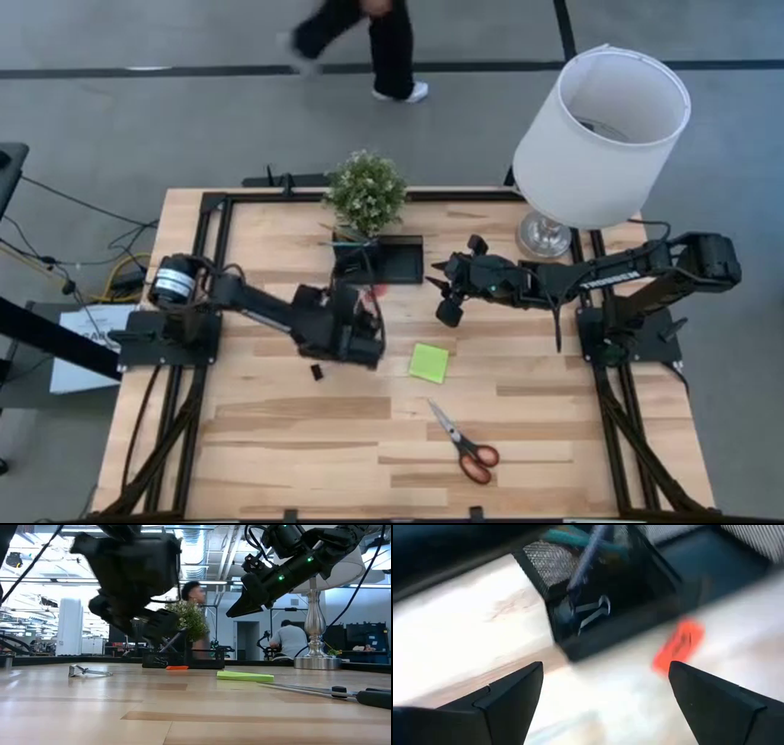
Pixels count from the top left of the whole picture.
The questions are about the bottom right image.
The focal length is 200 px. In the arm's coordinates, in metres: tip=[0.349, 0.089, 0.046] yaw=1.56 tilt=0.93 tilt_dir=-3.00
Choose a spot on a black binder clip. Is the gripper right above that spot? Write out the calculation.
Black binder clip: at (590, 610)
Spot straight below the gripper: (617, 699)
Offset right in the image ~ -0.019 m
Offset up in the image ~ 0.082 m
Image right, in the arm's axes = (cos(yaw), sin(yaw)) = (cos(1.56), sin(1.56)) = (0.011, 1.000)
Image up, in the arm's axes = (-sin(yaw), cos(yaw)) = (-1.000, 0.011)
Move = offset right * image right + offset up * image up = -0.019 * (0.011, 1.000) + 0.082 * (-1.000, 0.011) = (-0.082, -0.018) m
New position = tip + move = (0.349, 0.089) + (-0.082, -0.018) = (0.267, 0.071) m
Distance to move = sqrt((-0.082)**2 + (-0.018)**2) = 0.084 m
Lined up (within 0.02 m)? 0.084 >= 0.02, so no
